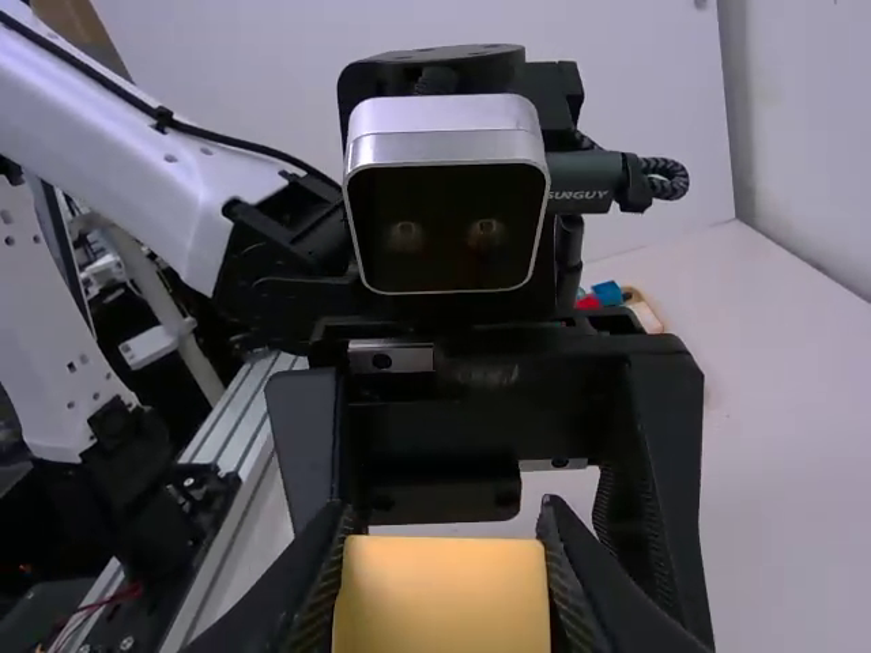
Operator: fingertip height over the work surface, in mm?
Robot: 277 mm
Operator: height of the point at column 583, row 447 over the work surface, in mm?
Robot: 235 mm
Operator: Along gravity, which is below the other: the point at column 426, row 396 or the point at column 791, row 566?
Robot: the point at column 791, row 566
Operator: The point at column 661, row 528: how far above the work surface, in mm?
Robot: 250 mm
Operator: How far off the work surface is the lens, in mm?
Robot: 351 mm
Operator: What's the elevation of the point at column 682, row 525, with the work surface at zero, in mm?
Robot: 250 mm
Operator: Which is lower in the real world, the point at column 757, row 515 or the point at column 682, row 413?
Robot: the point at column 757, row 515
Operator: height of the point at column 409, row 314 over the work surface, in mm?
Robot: 283 mm
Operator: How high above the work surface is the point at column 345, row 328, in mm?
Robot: 285 mm
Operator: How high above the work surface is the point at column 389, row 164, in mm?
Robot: 333 mm
